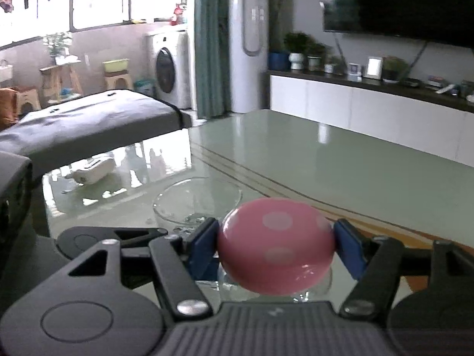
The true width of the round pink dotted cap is 5.2 centimetres.
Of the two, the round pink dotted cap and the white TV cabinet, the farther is the white TV cabinet.
